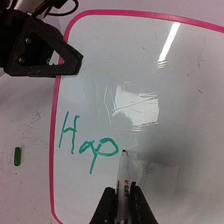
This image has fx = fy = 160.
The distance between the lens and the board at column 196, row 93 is twelve centimetres.
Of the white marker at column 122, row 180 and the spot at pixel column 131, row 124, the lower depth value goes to the white marker at column 122, row 180.
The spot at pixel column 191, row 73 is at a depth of twelve centimetres.
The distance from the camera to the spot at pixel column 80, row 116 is sixteen centimetres.
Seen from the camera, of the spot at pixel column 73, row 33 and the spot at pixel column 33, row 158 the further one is the spot at pixel column 33, row 158.
